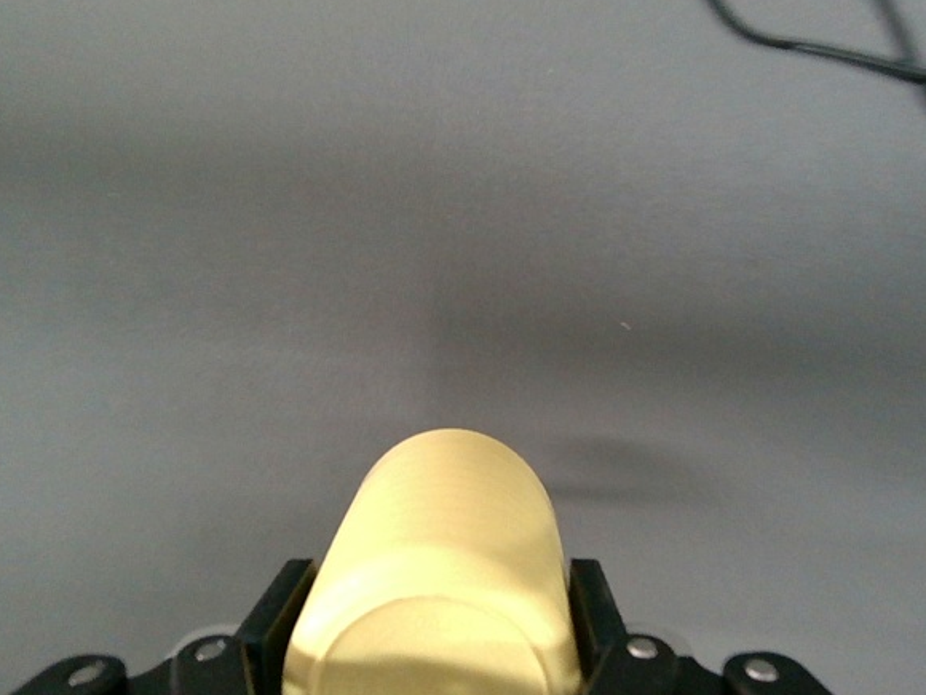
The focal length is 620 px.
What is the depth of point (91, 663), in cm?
10.7
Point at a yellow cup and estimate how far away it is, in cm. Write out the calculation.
Location: (431, 647)
Endpoints: (310, 594), (565, 594)
Apparent size = 565 − 310 = 255 px
Real size ≈ 5.3 cm
Distance from the camera = focal length × real size ÷ apparent size = 620 × 5.3 ÷ 255 = 12.9 cm
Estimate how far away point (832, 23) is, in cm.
25.7
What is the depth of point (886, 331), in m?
0.27
